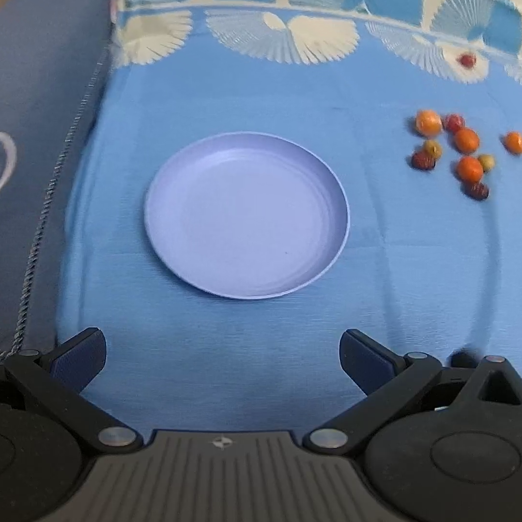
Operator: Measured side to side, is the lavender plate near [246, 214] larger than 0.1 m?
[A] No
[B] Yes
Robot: [B] Yes
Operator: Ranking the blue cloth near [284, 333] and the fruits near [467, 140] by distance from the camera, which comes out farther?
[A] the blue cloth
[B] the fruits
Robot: [B] the fruits
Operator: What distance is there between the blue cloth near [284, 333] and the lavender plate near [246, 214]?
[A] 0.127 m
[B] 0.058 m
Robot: [A] 0.127 m
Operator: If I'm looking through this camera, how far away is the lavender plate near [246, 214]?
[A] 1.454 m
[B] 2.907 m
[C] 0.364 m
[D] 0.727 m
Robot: [C] 0.364 m
